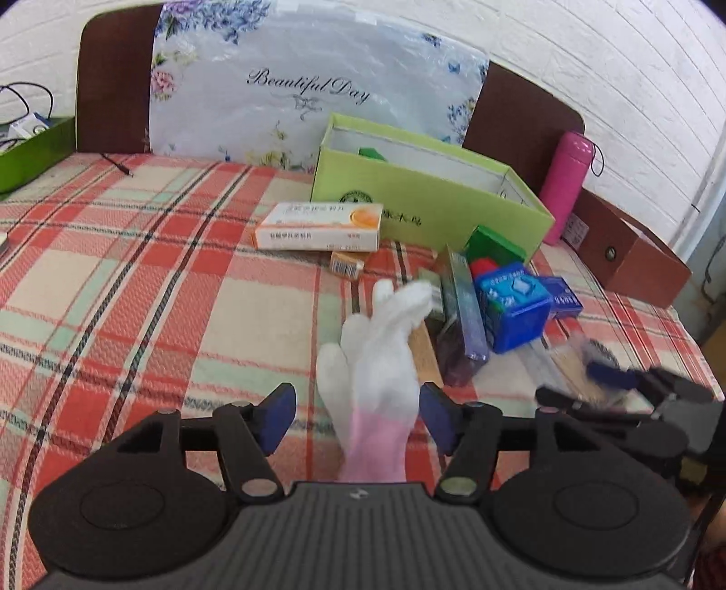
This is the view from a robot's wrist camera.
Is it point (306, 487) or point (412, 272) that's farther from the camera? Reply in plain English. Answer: Point (412, 272) is the farther one.
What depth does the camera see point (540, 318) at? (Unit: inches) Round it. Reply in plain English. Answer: Around 11 inches.
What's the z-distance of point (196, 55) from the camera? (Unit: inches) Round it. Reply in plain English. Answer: Maybe 13 inches.
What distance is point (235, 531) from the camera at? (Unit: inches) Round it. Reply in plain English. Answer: It's roughly 2 inches from the lens.
